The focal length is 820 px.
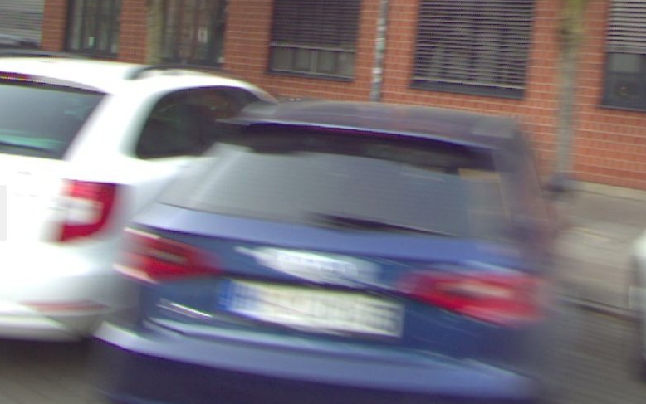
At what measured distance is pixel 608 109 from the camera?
11648 mm

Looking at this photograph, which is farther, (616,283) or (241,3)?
(241,3)

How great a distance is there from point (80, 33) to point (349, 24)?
869 cm

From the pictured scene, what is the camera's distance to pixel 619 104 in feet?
38.5

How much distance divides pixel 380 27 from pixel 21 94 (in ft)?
35.5

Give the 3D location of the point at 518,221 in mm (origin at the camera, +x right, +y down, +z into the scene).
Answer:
(720, 73, 2975)

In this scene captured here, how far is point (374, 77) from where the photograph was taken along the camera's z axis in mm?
14752

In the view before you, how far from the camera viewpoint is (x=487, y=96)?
13163mm

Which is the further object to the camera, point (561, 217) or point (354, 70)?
point (354, 70)

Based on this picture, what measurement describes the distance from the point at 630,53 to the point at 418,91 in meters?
3.94

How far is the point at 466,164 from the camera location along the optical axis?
308 centimetres

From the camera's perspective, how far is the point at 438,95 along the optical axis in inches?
544

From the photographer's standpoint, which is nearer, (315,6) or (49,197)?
(49,197)

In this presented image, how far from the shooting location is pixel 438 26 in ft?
50.7

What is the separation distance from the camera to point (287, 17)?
16.4 meters

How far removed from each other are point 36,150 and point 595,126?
9.59 m

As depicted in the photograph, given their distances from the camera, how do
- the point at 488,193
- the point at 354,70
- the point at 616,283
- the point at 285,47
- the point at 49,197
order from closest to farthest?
the point at 488,193, the point at 49,197, the point at 616,283, the point at 354,70, the point at 285,47

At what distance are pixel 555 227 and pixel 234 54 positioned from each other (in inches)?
559

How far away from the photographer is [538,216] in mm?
3490

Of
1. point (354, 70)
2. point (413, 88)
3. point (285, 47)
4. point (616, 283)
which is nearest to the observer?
point (616, 283)

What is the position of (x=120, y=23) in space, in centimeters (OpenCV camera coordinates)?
(-533, -466, 2317)

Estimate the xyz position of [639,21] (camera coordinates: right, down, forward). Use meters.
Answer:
(4.64, -2.54, 11.36)

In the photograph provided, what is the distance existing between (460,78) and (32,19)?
16.0 m
